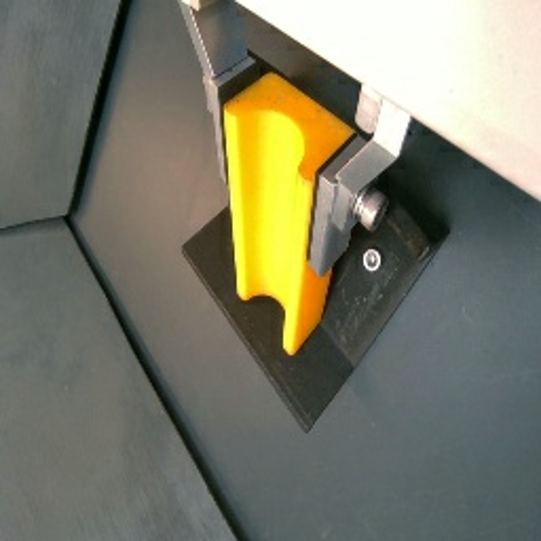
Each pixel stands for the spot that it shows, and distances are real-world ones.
Straight-line distance, the spot at pixel (98,282) to the spot at pixel (227,377): 17.2 centimeters.
The depth gap between the spot at pixel (421,206) and the farther spot at pixel (237,347) is 7.6 centimeters.
The distance from the camera to the spot at pixel (227,377) is 26.0 centimeters.
Measured from the camera, the spot at pixel (408,417) is 18.7 centimeters away.
A string stretched from the spot at pixel (421,206) to the spot at pixel (182,235) would measure 18.1 centimeters.
Of the spot at pixel (98,282) and the spot at pixel (182,235), the one in front from the camera's view is the spot at pixel (182,235).
The spot at pixel (472,512) sits 17.3 centimeters from the camera.
From the spot at pixel (408,417) to the spot at pixel (472,512) it is 4.6 centimeters.
